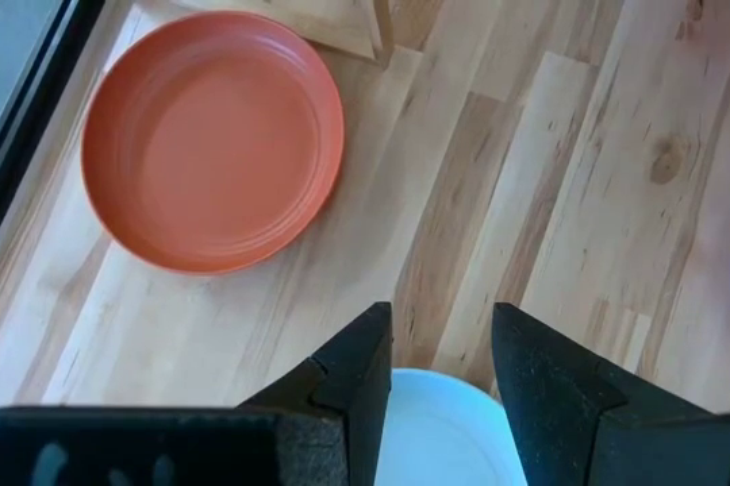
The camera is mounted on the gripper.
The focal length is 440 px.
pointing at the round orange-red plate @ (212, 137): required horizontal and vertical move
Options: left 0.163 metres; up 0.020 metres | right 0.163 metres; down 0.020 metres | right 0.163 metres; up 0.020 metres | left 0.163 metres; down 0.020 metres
left 0.163 metres; up 0.020 metres

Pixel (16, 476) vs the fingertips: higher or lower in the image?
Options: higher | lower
lower

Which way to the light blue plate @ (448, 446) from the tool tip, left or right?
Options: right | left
right

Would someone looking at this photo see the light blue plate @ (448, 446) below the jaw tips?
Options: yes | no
yes

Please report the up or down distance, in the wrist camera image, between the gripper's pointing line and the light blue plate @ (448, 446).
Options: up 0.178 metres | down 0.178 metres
down 0.178 metres

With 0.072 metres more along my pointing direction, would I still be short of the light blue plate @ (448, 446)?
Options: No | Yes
Yes

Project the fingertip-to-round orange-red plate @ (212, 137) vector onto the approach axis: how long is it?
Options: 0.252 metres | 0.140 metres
0.252 metres

